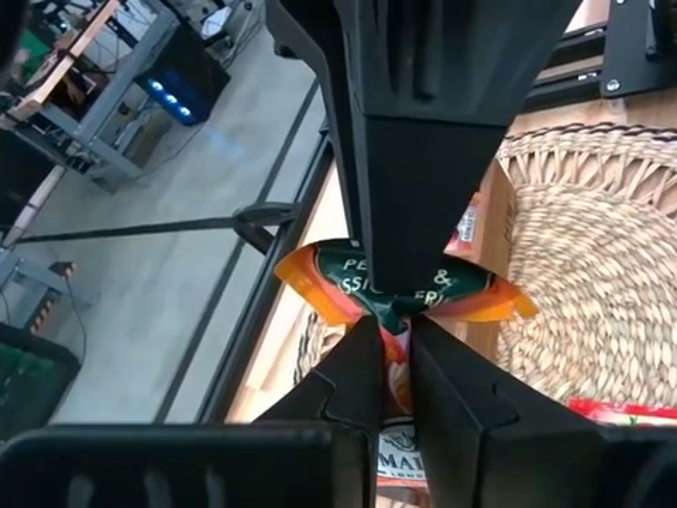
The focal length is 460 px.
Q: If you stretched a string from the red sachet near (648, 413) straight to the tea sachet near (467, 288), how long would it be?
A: Somewhere around 20.4 cm.
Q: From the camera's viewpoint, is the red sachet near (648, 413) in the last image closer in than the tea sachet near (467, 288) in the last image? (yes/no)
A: No.
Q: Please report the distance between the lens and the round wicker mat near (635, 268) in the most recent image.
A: 28.4 cm from the camera.
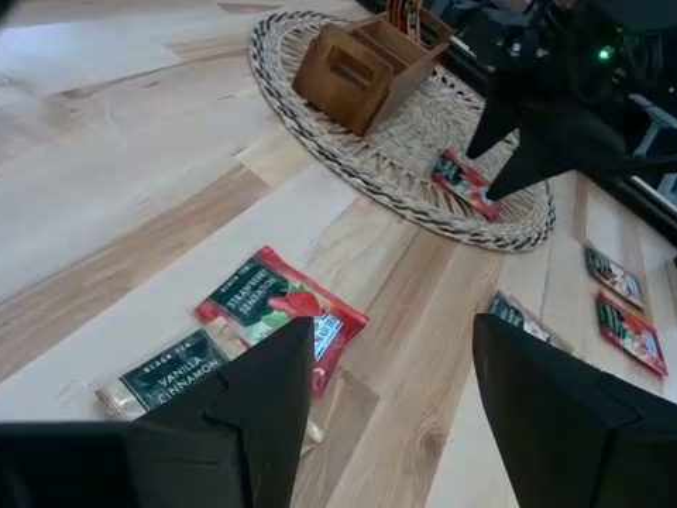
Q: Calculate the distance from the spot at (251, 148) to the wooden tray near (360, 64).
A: Roughly 11.8 cm.
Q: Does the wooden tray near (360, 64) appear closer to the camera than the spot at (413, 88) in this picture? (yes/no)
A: Yes.
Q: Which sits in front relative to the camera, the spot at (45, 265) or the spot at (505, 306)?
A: The spot at (45, 265) is nearer.
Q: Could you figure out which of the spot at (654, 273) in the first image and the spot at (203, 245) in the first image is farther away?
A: The spot at (203, 245) in the first image is deeper.
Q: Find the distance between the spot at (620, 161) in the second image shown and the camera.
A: It's 31.9 cm away.
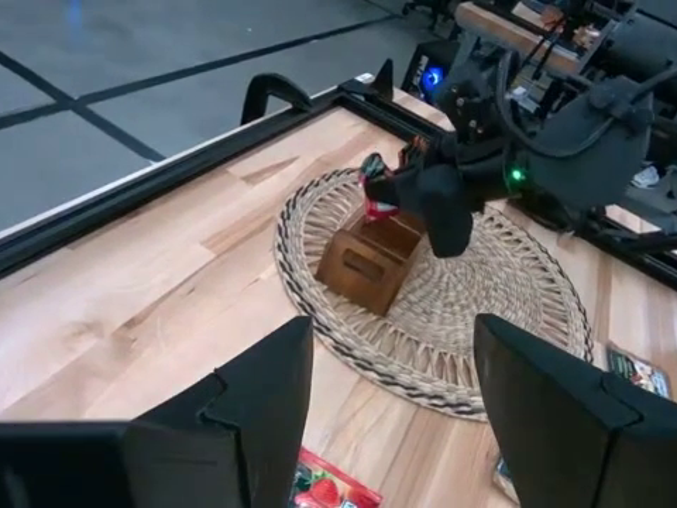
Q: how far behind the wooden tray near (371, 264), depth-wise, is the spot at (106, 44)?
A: The gap is 207.8 cm.
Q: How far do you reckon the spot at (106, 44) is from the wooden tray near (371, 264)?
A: Roughly 269.6 cm.
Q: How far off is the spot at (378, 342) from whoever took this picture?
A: Roughly 41.8 cm.
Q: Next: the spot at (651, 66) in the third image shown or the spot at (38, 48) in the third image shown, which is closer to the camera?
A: That's the spot at (651, 66) in the third image shown.
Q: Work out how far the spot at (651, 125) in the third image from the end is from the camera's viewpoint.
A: That's 33.6 cm.
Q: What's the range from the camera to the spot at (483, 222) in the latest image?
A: Estimated at 61.9 cm.
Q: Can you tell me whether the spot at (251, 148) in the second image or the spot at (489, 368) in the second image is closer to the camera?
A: I'd say the spot at (489, 368) in the second image.
